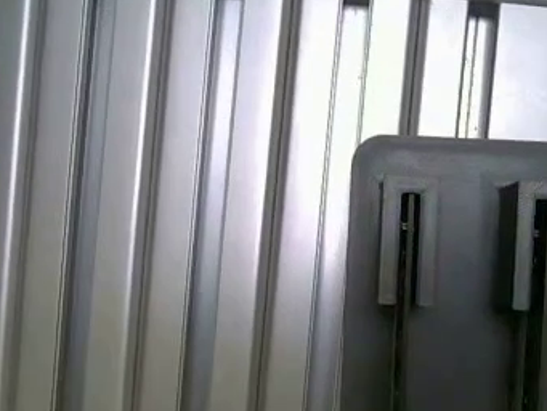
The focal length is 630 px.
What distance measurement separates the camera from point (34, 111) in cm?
21.5

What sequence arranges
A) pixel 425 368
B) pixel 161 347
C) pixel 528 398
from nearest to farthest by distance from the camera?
pixel 528 398 < pixel 425 368 < pixel 161 347

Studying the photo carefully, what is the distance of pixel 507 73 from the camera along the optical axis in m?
0.195

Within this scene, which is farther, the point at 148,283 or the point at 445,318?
the point at 148,283

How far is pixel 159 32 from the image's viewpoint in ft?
0.695

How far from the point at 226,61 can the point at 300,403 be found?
4.38 inches

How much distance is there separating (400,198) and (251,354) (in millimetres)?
71

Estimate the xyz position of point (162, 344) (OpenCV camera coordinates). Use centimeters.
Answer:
(-3.5, 4.4, 20.3)

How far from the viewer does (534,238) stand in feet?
0.541

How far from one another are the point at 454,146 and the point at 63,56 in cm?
12.7

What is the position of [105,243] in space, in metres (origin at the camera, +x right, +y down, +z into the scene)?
(-0.053, 0.012, 0.208)

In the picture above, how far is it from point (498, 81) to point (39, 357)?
17.0cm

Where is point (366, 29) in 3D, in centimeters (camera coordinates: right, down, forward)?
(3.0, -5.5, 20.5)

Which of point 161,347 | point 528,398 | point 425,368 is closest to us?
point 528,398

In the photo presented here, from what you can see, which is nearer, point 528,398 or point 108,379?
point 528,398

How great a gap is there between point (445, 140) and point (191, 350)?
10.3cm

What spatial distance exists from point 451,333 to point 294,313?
1.95 inches

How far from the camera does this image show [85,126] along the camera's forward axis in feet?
0.699

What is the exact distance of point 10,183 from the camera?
0.701 ft

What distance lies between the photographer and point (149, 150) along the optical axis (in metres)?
0.209

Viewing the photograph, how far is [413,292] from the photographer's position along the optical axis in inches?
6.66

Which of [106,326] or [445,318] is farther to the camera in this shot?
[106,326]

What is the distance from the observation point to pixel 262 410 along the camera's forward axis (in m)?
0.197
